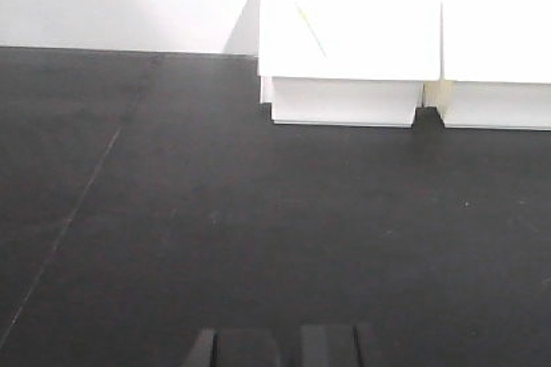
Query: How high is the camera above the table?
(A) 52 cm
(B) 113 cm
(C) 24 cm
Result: C
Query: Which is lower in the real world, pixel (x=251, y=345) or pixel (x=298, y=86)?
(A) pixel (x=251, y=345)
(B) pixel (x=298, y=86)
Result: B
